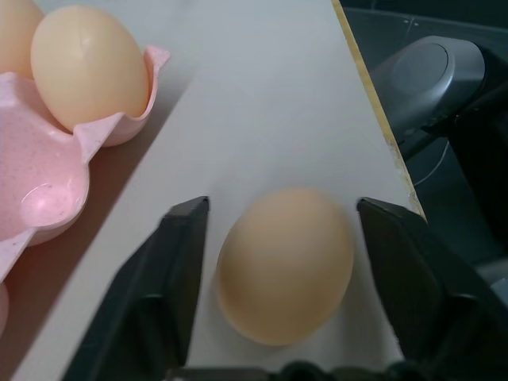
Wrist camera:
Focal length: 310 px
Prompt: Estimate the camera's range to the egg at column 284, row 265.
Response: Maybe 82 millimeters.

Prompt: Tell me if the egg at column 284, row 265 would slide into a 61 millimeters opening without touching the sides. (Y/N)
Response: Y.

